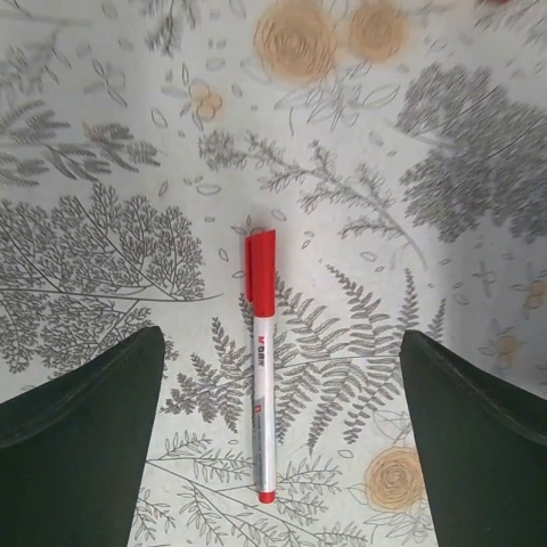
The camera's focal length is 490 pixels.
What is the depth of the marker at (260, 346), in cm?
25.1
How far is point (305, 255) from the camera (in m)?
0.25
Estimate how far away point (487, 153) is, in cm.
25.9
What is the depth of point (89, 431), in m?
0.09
